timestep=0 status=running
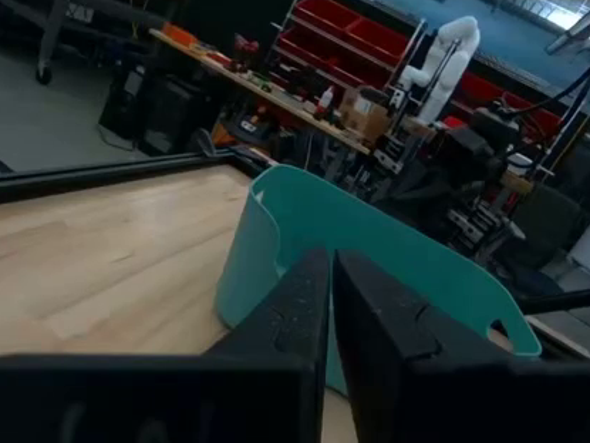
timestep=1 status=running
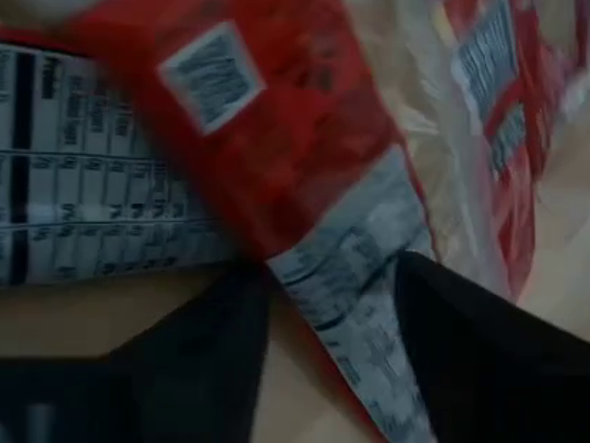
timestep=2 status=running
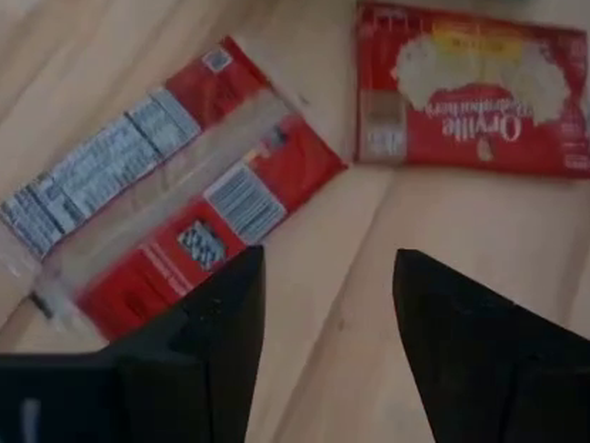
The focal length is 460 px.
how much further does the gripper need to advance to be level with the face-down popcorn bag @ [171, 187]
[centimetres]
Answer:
12.4 cm.
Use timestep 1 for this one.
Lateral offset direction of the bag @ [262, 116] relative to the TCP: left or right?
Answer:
Left.
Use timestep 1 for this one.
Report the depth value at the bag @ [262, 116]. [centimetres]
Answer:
8.0 cm.
